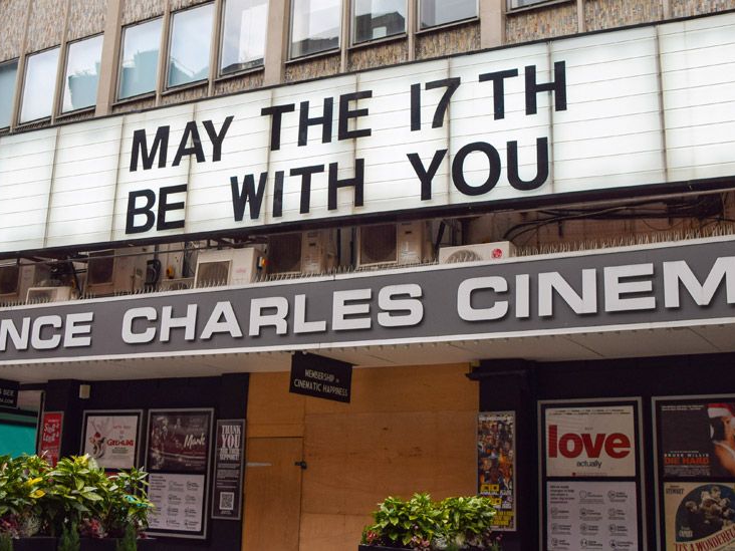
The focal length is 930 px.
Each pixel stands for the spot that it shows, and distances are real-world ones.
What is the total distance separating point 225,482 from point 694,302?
8.19 meters

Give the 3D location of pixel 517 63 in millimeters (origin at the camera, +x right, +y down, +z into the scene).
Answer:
(1977, -2790, 12246)

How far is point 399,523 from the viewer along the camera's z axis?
30.9ft

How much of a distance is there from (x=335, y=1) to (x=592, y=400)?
25.6 ft

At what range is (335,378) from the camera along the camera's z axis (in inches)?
505

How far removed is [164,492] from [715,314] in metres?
9.63

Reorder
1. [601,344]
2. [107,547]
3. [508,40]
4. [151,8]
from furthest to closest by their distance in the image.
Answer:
1. [151,8]
2. [508,40]
3. [601,344]
4. [107,547]

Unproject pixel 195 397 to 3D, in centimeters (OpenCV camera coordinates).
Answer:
(-290, 206, 1567)

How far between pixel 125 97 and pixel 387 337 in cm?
842

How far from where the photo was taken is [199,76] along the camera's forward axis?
16475 millimetres

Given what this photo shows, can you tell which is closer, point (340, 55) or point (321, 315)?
point (321, 315)

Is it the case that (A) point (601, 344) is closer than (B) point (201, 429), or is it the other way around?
(A) point (601, 344)

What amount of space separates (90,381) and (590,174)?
32.7 feet

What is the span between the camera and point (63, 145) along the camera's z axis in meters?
15.6

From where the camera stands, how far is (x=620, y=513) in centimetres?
1177

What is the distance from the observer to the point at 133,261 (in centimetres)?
1593

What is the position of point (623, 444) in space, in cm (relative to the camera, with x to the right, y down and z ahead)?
(330, 218, 1199)

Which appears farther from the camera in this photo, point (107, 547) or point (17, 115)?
point (17, 115)

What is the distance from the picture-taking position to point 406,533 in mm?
9374

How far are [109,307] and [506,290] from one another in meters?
6.07

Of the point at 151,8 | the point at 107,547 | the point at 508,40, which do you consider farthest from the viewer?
the point at 151,8

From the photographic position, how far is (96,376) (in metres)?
16.2

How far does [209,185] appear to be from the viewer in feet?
46.3
